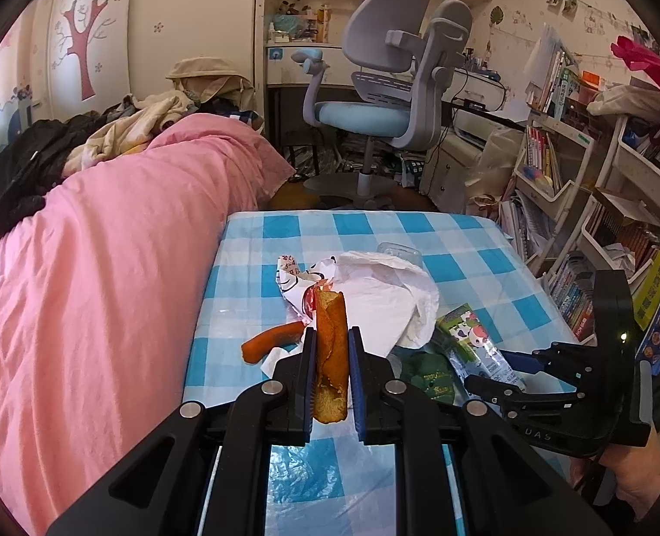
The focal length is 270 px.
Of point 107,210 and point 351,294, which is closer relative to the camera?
point 351,294

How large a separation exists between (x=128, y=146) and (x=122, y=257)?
1.719ft

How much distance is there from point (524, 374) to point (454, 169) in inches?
43.53

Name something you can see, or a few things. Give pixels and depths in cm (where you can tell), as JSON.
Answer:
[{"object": "office chair", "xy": [387, 87], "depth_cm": 60.3}, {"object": "pink bed", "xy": [92, 269]}, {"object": "orange sausage", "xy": [272, 340], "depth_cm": 24.9}, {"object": "brown bread roll", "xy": [330, 334], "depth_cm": 11.6}]

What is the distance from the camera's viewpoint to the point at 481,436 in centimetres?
5.2

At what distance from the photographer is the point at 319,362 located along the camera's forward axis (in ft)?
0.364

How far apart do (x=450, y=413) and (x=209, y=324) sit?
0.853ft

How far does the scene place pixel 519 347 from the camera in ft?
0.869

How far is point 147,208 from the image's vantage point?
1.085ft

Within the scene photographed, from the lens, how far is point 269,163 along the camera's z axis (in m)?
0.699

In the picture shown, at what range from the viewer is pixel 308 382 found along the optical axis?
8.3 cm

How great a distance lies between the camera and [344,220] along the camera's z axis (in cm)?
43.2

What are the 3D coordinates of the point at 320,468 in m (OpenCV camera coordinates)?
(-0.007, 0.164, 0.173)

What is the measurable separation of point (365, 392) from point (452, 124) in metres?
1.461

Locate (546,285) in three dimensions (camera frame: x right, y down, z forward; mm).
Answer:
(716, 56, 668)

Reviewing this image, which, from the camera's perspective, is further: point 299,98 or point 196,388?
point 299,98

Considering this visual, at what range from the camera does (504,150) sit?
0.819 meters

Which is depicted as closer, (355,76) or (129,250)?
(129,250)
